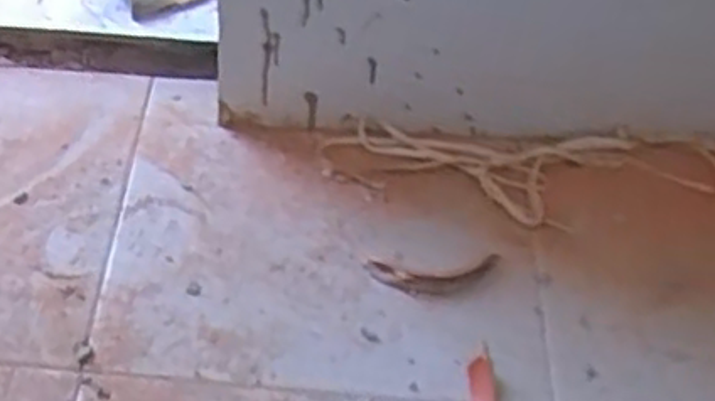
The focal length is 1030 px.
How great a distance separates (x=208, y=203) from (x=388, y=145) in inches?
6.14

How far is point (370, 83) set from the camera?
816 millimetres

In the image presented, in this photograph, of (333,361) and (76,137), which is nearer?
(333,361)

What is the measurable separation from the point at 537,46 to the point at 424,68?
86 mm

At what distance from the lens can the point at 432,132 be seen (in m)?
0.856

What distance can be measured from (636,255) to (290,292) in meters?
0.254

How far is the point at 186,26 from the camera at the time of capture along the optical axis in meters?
0.899

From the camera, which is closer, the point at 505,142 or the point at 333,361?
the point at 333,361

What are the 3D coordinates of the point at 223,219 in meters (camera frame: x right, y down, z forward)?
(-0.101, 0.015, 0.769)

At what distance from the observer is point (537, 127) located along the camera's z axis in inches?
33.70

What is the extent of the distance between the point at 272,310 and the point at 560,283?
0.206 metres

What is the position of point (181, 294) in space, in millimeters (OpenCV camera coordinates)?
(-124, 66, 717)

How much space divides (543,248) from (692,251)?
0.105 meters

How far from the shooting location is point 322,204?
0.792 metres

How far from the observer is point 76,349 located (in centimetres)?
67.7

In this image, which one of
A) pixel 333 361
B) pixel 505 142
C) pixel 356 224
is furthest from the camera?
pixel 505 142

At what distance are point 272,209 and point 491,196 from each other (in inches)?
6.62

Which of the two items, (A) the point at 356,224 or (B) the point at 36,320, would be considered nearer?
(B) the point at 36,320

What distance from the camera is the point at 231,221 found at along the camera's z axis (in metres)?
0.768

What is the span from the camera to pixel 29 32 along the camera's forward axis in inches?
35.27

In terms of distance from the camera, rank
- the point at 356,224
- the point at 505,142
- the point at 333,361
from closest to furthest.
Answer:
the point at 333,361 < the point at 356,224 < the point at 505,142

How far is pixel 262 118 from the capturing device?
0.843m

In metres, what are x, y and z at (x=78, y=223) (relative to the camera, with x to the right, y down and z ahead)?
(-0.210, 0.018, 0.755)
